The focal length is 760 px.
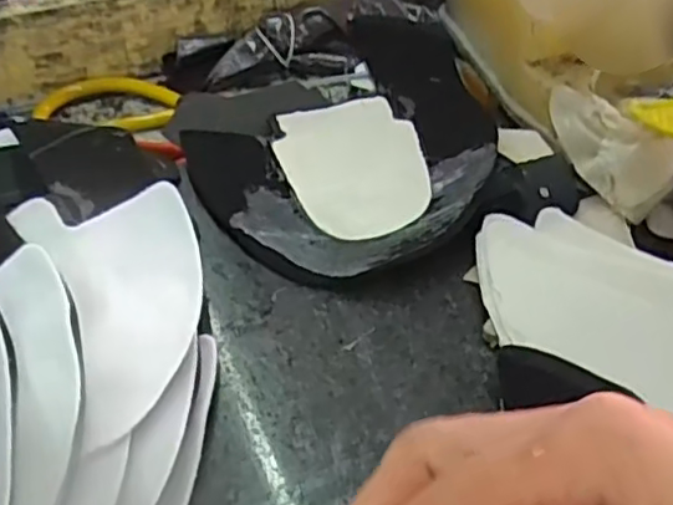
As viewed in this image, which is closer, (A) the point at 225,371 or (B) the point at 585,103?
(A) the point at 225,371

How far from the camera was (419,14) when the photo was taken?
21.32 inches

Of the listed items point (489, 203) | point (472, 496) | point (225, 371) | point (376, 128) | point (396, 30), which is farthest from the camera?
point (396, 30)

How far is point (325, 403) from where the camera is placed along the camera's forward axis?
0.340m

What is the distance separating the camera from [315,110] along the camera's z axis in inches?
18.68

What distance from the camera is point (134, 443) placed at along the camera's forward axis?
0.291 meters

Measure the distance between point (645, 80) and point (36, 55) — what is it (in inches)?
14.77

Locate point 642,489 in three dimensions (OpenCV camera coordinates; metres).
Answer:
(0.061, 0.047, 0.150)

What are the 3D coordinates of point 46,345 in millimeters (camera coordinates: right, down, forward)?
(-114, 36, 297)

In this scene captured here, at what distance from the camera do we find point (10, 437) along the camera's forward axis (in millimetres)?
267

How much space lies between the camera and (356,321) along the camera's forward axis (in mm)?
369

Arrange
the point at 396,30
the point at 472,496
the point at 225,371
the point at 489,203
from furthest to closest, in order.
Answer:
the point at 396,30 > the point at 489,203 > the point at 225,371 > the point at 472,496

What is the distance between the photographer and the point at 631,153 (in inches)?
15.65

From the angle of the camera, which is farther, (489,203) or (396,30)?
(396,30)

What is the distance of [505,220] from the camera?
1.278 ft

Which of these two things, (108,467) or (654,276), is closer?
(108,467)

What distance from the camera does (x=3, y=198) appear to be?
39.5 centimetres

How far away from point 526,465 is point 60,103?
1.397 feet

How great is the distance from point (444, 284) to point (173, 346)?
14.2 centimetres

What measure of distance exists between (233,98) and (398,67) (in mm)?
112

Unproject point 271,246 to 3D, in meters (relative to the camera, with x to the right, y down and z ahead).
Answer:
(-0.034, -0.003, 0.395)

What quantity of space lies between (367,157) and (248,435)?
0.177 meters

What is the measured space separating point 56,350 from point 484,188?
8.75 inches
